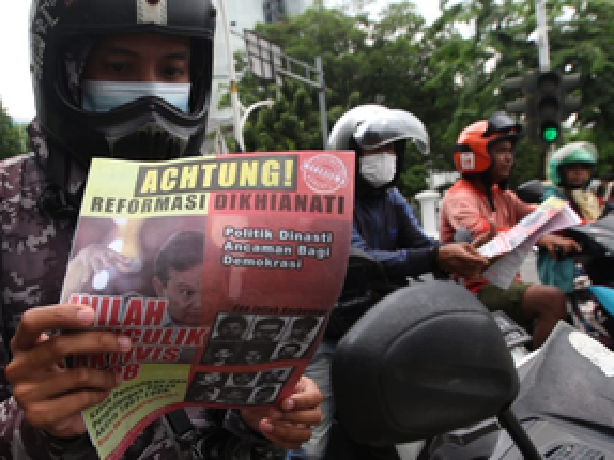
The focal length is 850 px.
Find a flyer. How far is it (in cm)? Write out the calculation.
Pixel: (208, 279)
Endpoints: (84, 418), (332, 152)
Span in pixels = sqrt((332 - 84)**2 + (418 - 152)**2) = 364 px
Physical span ~ 36.9 cm
Distance from the camera = focal length * physical span / span in pixels = 850 * 36.9 / 364 = 86.2 cm
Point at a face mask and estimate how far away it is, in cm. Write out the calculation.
Pixel: (131, 93)
Endpoints: (82, 95), (191, 90)
Span in pixels = sqrt((191 - 82)**2 + (95 - 90)**2) = 109 px
Physical span ~ 15.1 cm
Distance from the camera = focal length * physical span / span in pixels = 850 * 15.1 / 109 = 117.8 cm
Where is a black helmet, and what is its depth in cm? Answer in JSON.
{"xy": [118, 5], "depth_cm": 113.7}
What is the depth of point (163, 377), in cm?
92.9
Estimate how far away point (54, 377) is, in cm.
87.8
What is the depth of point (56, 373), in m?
0.878
